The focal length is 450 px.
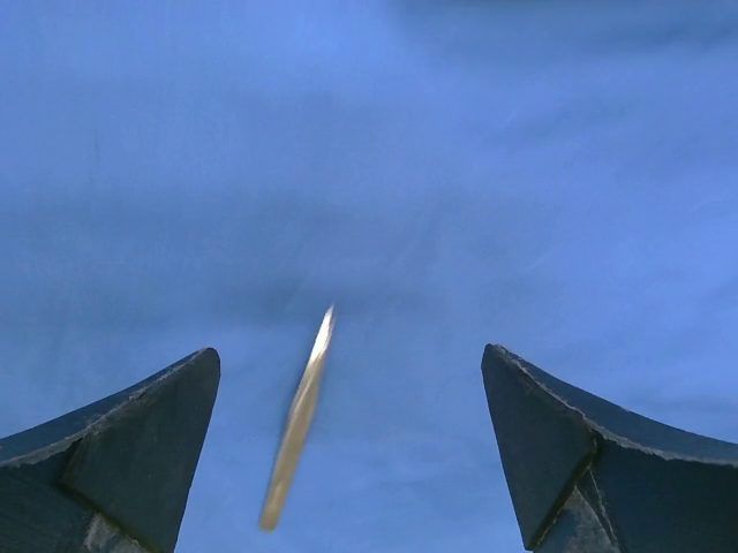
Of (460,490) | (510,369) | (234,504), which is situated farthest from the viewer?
(460,490)

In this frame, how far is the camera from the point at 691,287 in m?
0.262

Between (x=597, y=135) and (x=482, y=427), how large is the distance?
0.560 ft

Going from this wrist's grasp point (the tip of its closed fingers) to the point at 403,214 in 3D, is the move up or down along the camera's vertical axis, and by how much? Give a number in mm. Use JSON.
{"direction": "up", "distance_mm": 57}

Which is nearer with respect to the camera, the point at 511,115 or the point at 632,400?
the point at 511,115

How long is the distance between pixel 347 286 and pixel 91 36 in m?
0.154

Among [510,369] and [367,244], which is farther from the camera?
[367,244]

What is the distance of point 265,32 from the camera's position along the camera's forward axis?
0.196m

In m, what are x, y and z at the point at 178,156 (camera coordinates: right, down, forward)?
(-0.089, -0.056, 0.201)

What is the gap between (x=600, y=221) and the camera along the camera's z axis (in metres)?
0.242

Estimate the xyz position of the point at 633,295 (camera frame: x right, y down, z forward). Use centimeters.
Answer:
(14.7, 0.9, 25.6)

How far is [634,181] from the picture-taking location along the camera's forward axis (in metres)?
0.240

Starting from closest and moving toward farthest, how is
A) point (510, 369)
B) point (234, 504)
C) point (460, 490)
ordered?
point (510, 369)
point (234, 504)
point (460, 490)

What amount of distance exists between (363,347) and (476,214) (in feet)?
0.294

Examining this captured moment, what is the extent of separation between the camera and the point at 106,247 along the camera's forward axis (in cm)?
20.4

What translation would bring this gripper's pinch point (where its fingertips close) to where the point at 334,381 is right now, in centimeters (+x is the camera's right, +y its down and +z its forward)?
(-1.4, 2.9, 8.8)

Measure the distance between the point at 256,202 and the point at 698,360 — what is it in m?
0.276

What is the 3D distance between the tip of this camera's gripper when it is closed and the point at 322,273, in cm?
8.2

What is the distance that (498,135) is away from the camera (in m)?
0.222

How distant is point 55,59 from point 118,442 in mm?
178

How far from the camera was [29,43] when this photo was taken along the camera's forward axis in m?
0.183

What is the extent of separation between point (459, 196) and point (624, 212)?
3.75 inches

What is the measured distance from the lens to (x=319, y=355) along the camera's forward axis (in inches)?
9.04

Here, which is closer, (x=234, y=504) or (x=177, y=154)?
(x=177, y=154)

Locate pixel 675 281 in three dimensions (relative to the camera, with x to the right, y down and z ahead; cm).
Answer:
(17.4, 0.1, 25.9)

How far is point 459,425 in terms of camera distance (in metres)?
0.254

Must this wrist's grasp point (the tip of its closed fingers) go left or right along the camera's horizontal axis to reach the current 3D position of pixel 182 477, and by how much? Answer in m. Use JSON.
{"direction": "left", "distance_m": 0.043}
